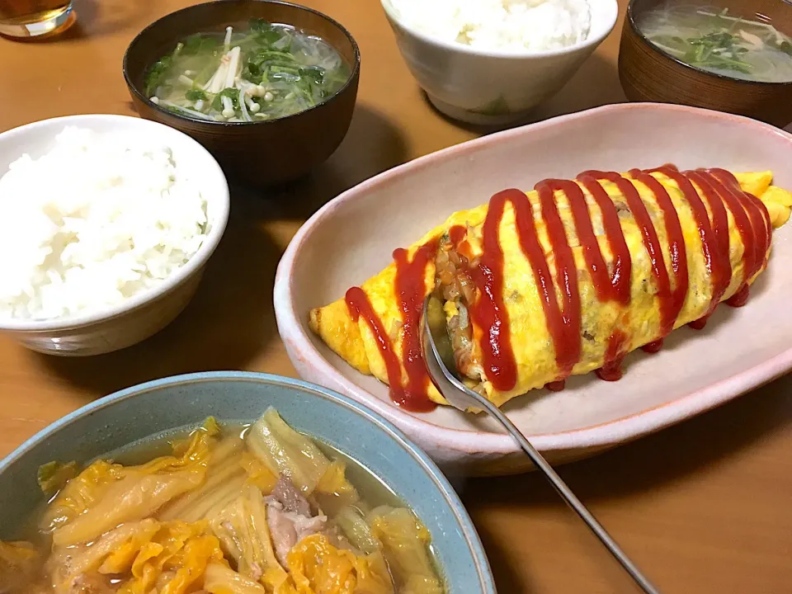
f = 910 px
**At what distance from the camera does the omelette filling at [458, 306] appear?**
~42.5 cm

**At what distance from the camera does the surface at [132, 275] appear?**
~40.9 cm

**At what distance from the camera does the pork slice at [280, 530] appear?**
~35.6 cm

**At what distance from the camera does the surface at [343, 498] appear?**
~37.6 cm

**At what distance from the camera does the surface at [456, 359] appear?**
~41.8 cm

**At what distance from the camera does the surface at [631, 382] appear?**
~45.3 cm

